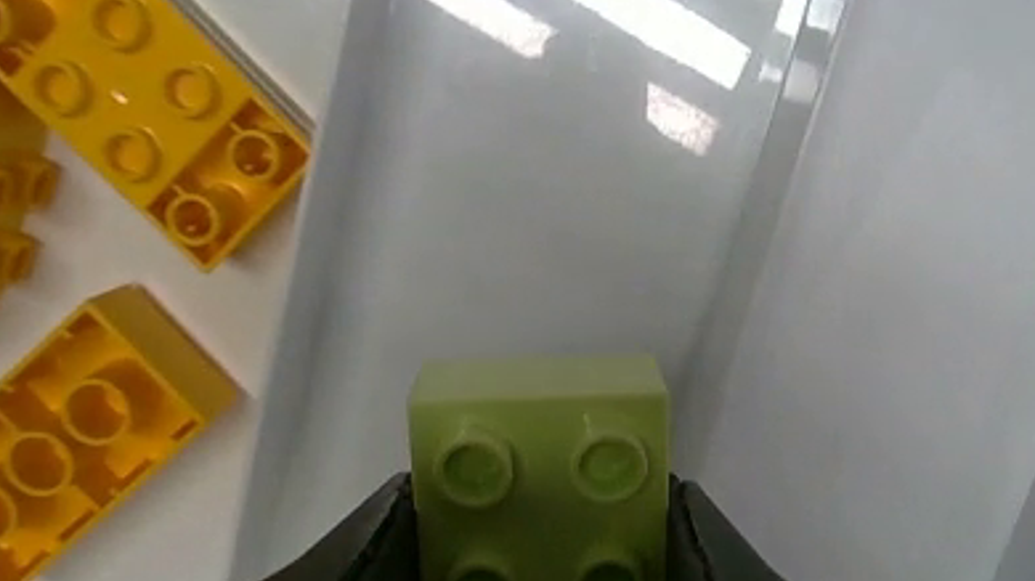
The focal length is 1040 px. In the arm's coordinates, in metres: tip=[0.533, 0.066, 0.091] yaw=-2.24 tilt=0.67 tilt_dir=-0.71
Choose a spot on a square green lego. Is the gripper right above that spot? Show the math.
Square green lego: at (534, 454)
Spot straight below the gripper: (548, 500)
Gap right in the image ~ -0.001 m
Gap up in the image ~ 0.013 m
Image right, in the arm's axes = (cos(yaw), sin(yaw)) = (cos(-2.24), sin(-2.24)) = (-0.620, -0.784)
Image up, in the arm's axes = (-sin(yaw), cos(yaw)) = (0.784, -0.620)
Move = gap right * image right + gap up * image up = -0.001 * (-0.620, -0.784) + 0.013 * (0.784, -0.620) = (0.011, -0.007) m
Target = tip + move = (0.533, 0.066) + (0.011, -0.007) = (0.544, 0.059) m
Length of the move = sqrt(0.011**2 + (-0.007)**2) = 0.013 m
Lined up (within 0.02 m)? 0.013 < 0.02, so yes
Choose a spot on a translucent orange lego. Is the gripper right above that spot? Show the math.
Translucent orange lego: at (118, 388)
Spot straight below the gripper: (548, 500)
Gap right in the image ~ -0.081 m
Gap up in the image ~ 0.005 m
Image right, in the arm's axes = (cos(yaw), sin(yaw)) = (cos(-2.24), sin(-2.24)) = (-0.620, -0.784)
Image up, in the arm's axes = (-sin(yaw), cos(yaw)) = (0.784, -0.620)
Move = gap right * image right + gap up * image up = -0.081 * (-0.620, -0.784) + 0.005 * (0.784, -0.620) = (0.054, 0.060) m
Target = tip + move = (0.533, 0.066) + (0.054, 0.060) = (0.587, 0.126) m
Length of the move = sqrt(0.054**2 + 0.060**2) = 0.081 m
Lined up (within 0.02 m)? 0.081 >= 0.02, so no
